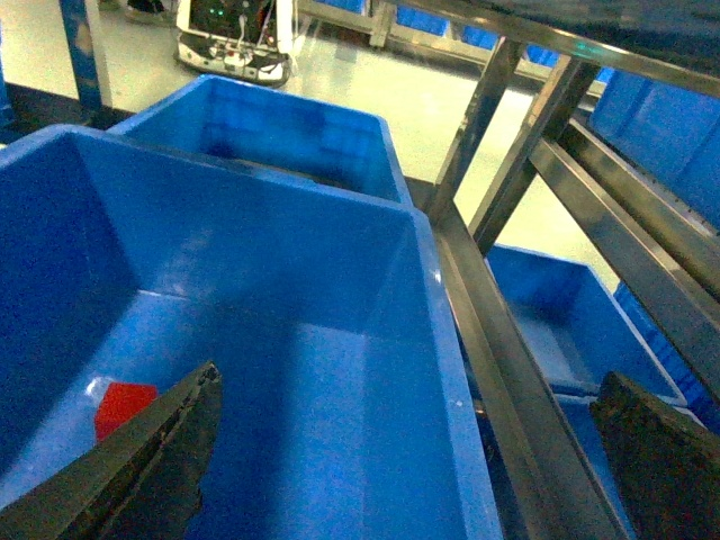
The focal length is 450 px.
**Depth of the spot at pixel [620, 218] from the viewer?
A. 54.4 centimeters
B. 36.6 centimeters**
A. 54.4 centimeters

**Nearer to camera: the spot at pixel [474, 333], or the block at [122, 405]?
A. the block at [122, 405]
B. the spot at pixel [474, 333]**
A. the block at [122, 405]

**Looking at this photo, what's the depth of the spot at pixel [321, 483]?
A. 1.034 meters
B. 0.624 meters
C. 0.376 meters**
C. 0.376 meters

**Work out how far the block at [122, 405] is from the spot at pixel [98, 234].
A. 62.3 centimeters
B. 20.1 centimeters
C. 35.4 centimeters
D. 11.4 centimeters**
B. 20.1 centimeters

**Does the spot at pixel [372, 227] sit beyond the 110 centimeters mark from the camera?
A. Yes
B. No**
B. No

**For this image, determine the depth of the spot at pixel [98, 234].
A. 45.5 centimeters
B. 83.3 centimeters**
A. 45.5 centimeters

